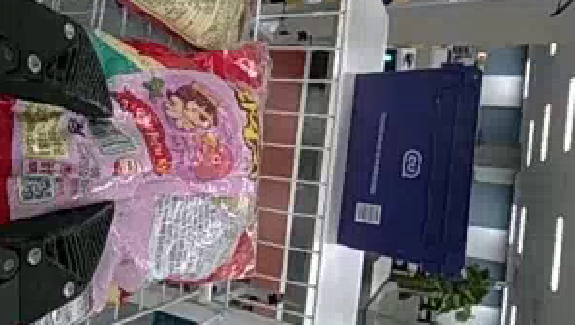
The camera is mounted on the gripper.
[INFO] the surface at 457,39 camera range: 2.3 m
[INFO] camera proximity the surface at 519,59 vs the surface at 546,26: The surface at 546,26
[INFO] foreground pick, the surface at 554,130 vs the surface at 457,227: The surface at 457,227
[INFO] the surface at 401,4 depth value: 2.0 m
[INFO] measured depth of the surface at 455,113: 1.1 m
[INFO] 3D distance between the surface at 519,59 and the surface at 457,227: 9.2 m
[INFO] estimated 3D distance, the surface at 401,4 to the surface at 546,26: 0.7 m
